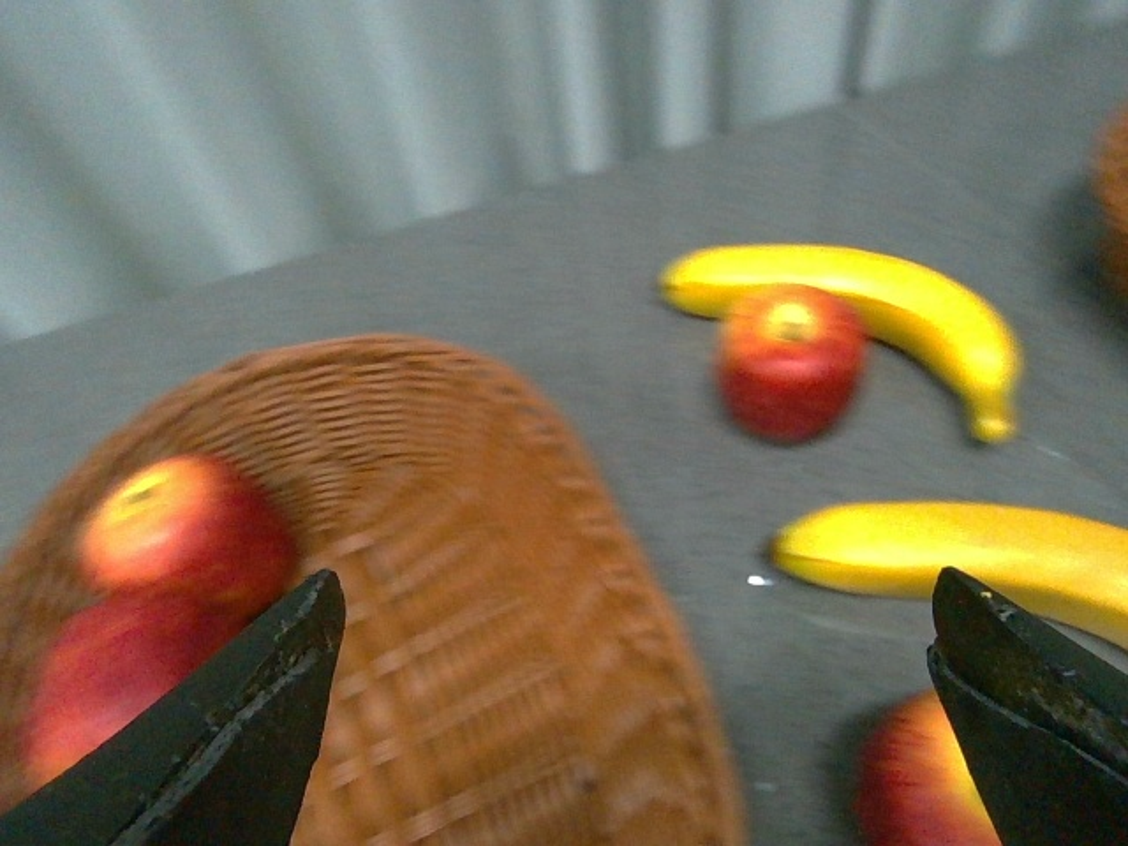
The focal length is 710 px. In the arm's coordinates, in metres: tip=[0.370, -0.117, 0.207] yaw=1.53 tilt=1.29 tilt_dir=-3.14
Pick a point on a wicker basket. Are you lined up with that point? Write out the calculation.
Wicker basket: at (522, 700)
Where the gripper would land if lowered vertically: (655, 832)
Gap right in the picture ≈ -0.047 m
Gap up in the picture ≈ 0.056 m
Picture right, in the arm's axes = (cos(yaw), sin(yaw)) = (cos(1.53), sin(1.53)) = (0.041, 0.999)
Picture up, in the arm's axes = (-sin(yaw), cos(yaw)) = (-0.999, 0.041)
Move = gap right × picture right + gap up × picture up = -0.047 × (0.041, 0.999) + 0.056 × (-0.999, 0.041) = (-0.058, -0.045) m
New position = tip + move = (0.370, -0.117) + (-0.058, -0.045) = (0.312, -0.162) m
Length of the move = √((-0.058)² + (-0.045)²) = 0.073 m
Lined up (within 0.02 m)? 0.073 ≥ 0.02, so no
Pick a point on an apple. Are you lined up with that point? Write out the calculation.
Apple: at (794, 339)
Where the gripper would land if lowered vertically: (655, 832)
Gap right in the picture ≈ 0.076 m
Gap up in the picture ≈ 0.189 m
Picture right, in the arm's axes = (cos(yaw), sin(yaw)) = (cos(1.53), sin(1.53)) = (0.041, 0.999)
Picture up, in the arm's axes = (-sin(yaw), cos(yaw)) = (-0.999, 0.041)
Move = gap right × picture right + gap up × picture up = 0.076 × (0.041, 0.999) + 0.189 × (-0.999, 0.041) = (-0.186, 0.084) m
New position = tip + move = (0.370, -0.117) + (-0.186, 0.084) = (0.184, -0.033) m
Length of the move = √((-0.186)² + 0.084²) = 0.204 m
Lined up (within 0.02 m)? 0.204 ≥ 0.02, so no
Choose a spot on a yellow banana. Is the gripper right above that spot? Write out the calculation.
Yellow banana: at (913, 309)
Where the gripper would land if lowered vertically: (655, 832)
Gap right in the picture ≈ 0.149 m
Gap up in the picture ≈ 0.234 m
Picture right, in the arm's axes = (cos(yaw), sin(yaw)) = (cos(1.53), sin(1.53)) = (0.041, 0.999)
Picture up, in the arm's axes = (-sin(yaw), cos(yaw)) = (-0.999, 0.041)
Move = gap right × picture right + gap up × picture up = 0.149 × (0.041, 0.999) + 0.234 × (-0.999, 0.041) = (-0.228, 0.158) m
New position = tip + move = (0.370, -0.117) + (-0.228, 0.158) = (0.142, 0.041) m
Length of the move = √((-0.228)² + 0.158²) = 0.277 m
Lined up (within 0.02 m)? 0.277 ≥ 0.02, so no
